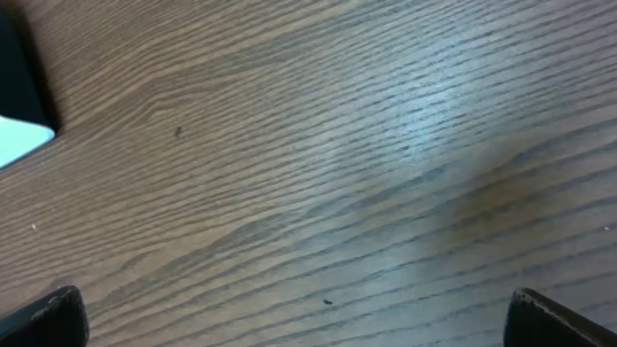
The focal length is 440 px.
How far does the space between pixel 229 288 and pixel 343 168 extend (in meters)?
0.100

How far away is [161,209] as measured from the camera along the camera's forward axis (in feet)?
0.888

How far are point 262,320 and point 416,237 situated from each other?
10.1cm

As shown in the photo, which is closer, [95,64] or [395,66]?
[395,66]

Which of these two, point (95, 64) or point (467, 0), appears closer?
point (467, 0)

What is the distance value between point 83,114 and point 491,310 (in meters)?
0.271

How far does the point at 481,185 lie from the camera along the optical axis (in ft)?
0.687

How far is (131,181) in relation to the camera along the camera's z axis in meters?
0.277

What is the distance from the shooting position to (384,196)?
0.225 meters

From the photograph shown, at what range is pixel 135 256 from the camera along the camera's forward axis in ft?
0.918

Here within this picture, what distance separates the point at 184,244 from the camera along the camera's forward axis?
10.51 inches

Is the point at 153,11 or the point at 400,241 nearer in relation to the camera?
the point at 400,241

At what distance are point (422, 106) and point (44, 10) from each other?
0.873 ft

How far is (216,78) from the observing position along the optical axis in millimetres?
251

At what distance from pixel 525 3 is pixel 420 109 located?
0.216 ft

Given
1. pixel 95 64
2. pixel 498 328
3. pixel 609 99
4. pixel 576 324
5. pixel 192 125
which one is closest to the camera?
pixel 576 324

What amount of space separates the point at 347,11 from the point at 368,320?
0.533 ft

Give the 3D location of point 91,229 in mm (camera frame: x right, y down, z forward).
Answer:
(-147, 38, 291)

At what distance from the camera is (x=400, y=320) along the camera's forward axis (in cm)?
22.7

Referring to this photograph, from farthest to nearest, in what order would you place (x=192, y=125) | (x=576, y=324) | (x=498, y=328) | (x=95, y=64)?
(x=95, y=64), (x=192, y=125), (x=498, y=328), (x=576, y=324)

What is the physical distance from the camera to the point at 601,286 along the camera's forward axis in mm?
197

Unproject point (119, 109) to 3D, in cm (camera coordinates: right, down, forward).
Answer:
(-12.3, -4.2, 27.5)

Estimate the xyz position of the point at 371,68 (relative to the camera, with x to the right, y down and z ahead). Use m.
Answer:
(0.032, -0.054, 0.222)
